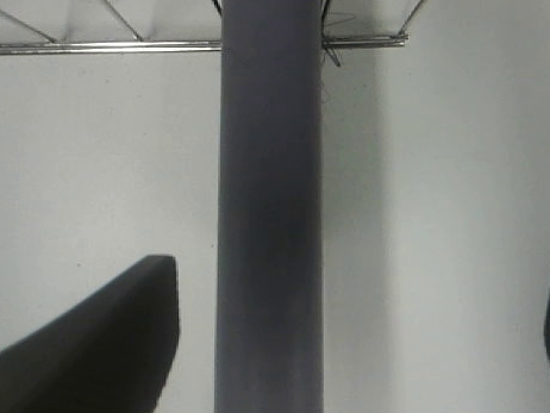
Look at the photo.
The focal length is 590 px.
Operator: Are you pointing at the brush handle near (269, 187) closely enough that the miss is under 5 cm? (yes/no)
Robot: Yes.
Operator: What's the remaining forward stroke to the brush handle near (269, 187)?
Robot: That'd be 38 mm.
